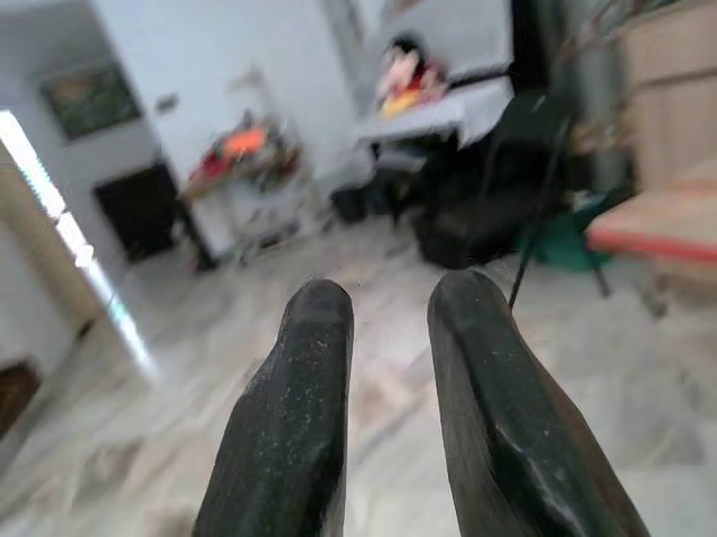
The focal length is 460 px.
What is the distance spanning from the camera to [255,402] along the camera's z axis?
0.210 feet

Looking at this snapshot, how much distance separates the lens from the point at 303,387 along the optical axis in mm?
64

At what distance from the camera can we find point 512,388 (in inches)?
2.48

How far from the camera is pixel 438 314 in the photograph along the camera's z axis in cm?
8.6

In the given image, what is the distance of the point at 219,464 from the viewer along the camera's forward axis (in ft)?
0.20

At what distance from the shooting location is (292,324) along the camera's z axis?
0.08 meters

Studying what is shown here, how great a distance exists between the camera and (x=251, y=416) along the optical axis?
6.2 centimetres

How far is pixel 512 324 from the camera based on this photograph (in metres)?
0.08

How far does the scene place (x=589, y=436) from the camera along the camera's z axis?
61mm
